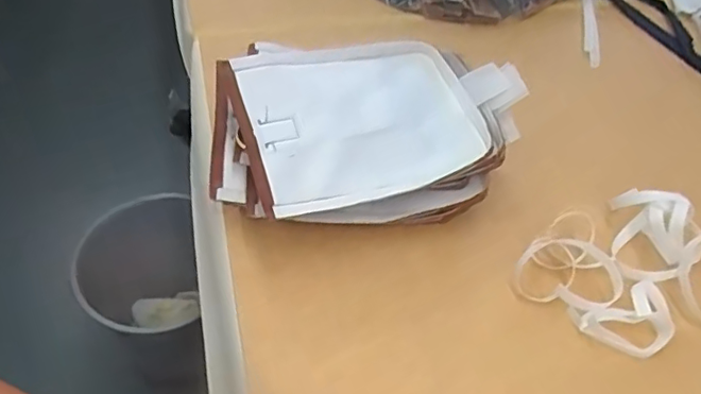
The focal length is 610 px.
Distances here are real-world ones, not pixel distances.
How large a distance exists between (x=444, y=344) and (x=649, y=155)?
0.28 meters

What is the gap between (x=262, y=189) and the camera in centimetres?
40.6

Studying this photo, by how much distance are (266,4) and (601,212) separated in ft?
1.21

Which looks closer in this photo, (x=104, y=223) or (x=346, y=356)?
(x=346, y=356)

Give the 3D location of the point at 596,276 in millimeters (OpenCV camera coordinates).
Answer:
(183, 59, 452)

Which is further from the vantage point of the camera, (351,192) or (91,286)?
(91,286)

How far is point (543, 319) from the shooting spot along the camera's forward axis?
16.64 inches

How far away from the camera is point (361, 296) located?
417 millimetres

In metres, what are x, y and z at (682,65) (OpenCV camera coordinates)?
(0.324, -0.129, 0.594)

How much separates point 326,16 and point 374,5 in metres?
0.05

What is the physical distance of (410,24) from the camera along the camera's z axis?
621mm

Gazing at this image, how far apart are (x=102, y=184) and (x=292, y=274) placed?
188.8cm

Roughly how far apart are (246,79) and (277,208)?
0.319 ft

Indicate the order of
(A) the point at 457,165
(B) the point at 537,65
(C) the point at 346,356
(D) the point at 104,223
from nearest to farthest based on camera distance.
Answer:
(C) the point at 346,356 < (A) the point at 457,165 < (B) the point at 537,65 < (D) the point at 104,223

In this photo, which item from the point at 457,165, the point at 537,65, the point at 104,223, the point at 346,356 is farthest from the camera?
the point at 104,223

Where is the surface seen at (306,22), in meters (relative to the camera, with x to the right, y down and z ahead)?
(-0.044, -0.176, 0.614)

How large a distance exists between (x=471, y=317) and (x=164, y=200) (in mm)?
738

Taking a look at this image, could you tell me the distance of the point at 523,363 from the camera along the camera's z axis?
1.306ft

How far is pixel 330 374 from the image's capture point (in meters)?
0.39

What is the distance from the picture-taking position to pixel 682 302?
0.44 meters

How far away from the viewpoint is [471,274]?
439mm

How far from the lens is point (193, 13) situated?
1.983 feet
